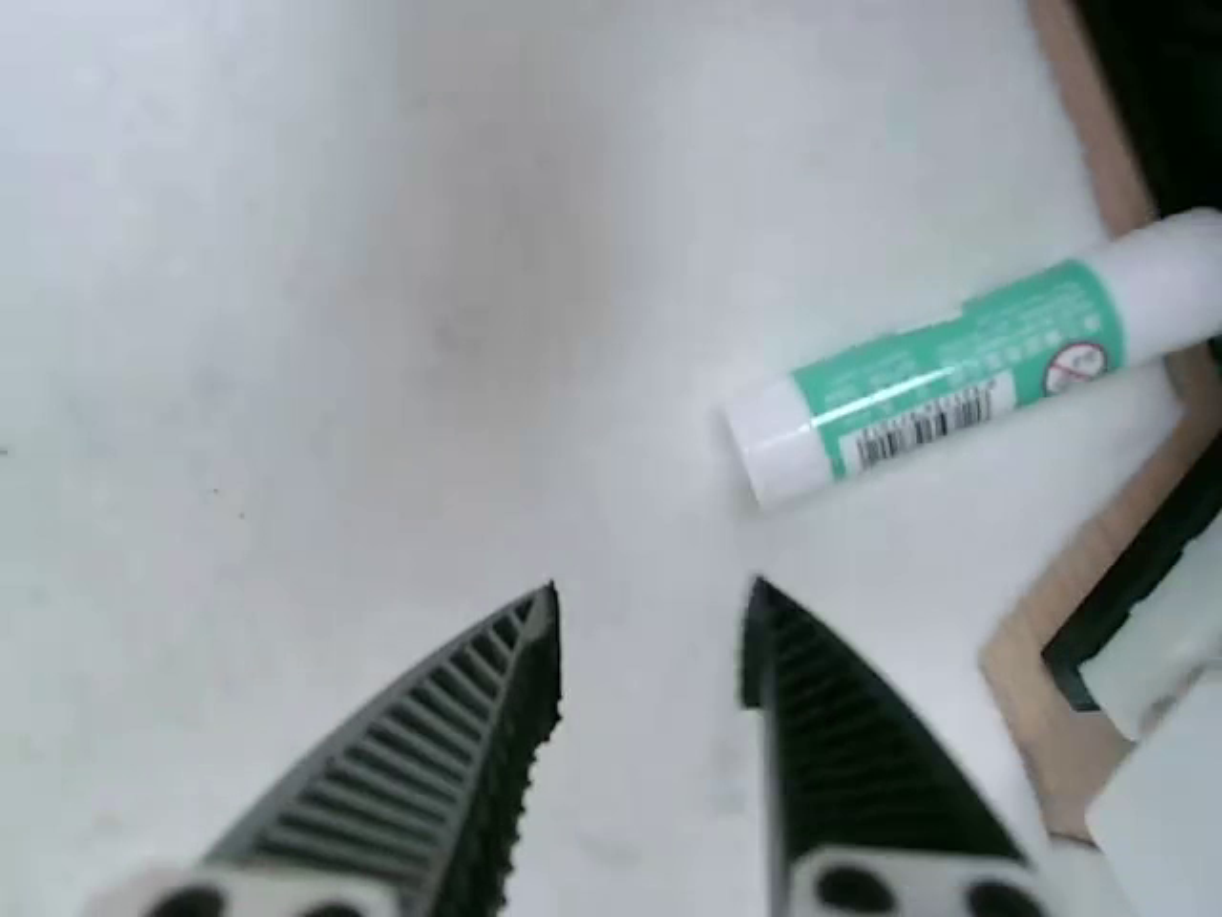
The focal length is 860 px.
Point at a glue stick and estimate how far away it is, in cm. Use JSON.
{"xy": [1135, 300], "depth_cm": 13.5}
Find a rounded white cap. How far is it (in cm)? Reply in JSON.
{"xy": [774, 430], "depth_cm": 15.0}
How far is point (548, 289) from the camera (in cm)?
14.1
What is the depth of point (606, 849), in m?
0.203
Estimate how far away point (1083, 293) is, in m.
0.137
